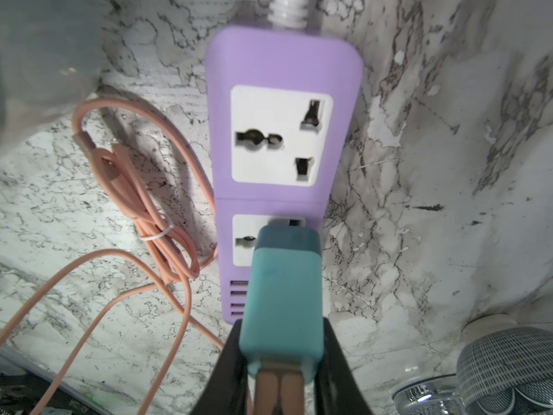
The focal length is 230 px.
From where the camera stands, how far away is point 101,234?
0.144 metres

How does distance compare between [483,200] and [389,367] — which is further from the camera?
[389,367]

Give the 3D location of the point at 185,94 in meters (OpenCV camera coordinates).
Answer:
(-0.039, -0.045, 0.098)

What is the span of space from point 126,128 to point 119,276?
111 millimetres

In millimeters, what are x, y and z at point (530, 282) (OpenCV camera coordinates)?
(221, 60, 200)

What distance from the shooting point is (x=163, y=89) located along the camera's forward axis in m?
0.097

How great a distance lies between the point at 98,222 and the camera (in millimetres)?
138

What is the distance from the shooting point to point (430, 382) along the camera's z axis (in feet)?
1.130

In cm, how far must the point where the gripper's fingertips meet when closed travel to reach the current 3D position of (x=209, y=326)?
14.6

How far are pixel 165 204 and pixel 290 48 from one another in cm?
10.3

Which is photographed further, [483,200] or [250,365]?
[483,200]

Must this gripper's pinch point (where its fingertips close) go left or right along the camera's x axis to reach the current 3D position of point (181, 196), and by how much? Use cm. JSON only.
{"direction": "left", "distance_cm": 5.5}

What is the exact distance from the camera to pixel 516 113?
0.360ft

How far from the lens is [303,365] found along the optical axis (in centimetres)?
6.7

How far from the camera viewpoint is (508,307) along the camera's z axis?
22.6 cm

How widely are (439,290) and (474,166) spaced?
0.119 m

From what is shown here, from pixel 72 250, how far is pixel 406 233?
0.716 ft

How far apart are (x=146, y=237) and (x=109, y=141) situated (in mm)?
48

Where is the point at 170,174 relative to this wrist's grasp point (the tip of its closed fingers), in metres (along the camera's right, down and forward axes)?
(-0.057, -0.064, 0.024)

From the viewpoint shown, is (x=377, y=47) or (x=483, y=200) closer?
(x=377, y=47)

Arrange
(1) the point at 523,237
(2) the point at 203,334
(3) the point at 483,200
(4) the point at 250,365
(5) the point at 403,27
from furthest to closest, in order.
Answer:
(2) the point at 203,334 → (1) the point at 523,237 → (3) the point at 483,200 → (5) the point at 403,27 → (4) the point at 250,365

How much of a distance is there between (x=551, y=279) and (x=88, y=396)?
0.521m

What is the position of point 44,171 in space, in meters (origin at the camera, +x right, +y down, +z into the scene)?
(-0.116, -0.017, 0.117)

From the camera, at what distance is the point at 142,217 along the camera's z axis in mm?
112

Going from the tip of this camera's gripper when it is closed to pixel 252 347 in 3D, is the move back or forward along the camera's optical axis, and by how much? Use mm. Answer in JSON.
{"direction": "back", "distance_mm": 31}

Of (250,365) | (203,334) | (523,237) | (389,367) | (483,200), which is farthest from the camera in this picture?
(389,367)

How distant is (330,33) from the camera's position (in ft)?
0.288
